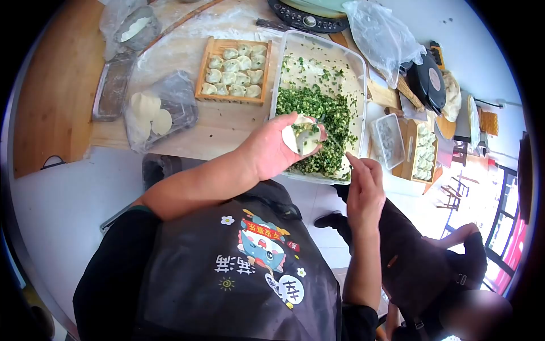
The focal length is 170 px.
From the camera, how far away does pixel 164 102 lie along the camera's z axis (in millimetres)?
413

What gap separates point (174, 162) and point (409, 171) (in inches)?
47.29

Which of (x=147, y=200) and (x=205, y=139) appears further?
(x=205, y=139)

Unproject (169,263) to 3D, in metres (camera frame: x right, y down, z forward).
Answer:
(-0.100, 0.089, 0.146)

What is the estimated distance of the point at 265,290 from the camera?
14.6 cm

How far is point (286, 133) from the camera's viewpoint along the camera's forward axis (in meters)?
0.306

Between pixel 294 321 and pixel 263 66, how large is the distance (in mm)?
519

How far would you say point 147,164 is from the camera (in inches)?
37.09

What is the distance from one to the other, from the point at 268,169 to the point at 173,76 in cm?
39.0

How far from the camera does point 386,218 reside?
693 millimetres

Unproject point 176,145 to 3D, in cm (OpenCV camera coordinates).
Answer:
(-25.6, -9.5, 44.9)

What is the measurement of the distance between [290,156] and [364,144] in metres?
0.333

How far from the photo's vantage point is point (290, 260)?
0.226 m

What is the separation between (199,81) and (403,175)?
68.7 centimetres

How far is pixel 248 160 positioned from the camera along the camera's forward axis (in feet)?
0.836

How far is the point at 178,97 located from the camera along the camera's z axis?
40.2 centimetres

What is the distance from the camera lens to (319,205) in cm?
135.8

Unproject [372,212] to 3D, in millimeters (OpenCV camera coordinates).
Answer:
(182, 58, 252)

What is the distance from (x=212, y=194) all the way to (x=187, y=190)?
41 millimetres
